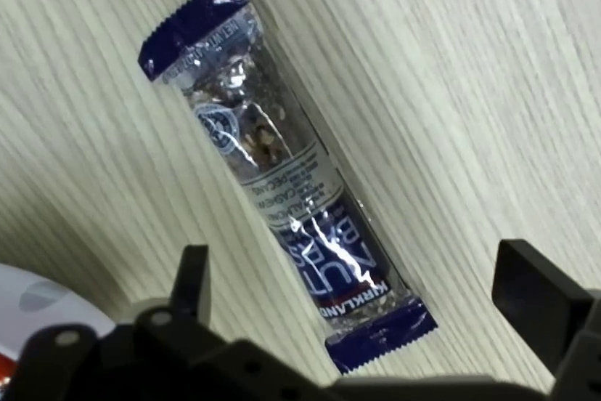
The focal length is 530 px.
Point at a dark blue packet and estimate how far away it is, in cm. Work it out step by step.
Location: (284, 188)
Endpoints: (180, 6), (380, 356)
Apparent size = √((380 - 180)² + (356 - 6)²) = 403 px
Physical size ≈ 16.1 cm
Distance = focal length · physical size / apparent size = 530 · 16.1 / 403 = 21.2 cm
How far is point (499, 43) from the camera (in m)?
0.194
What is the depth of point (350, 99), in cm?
20.5
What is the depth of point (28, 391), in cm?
9.0
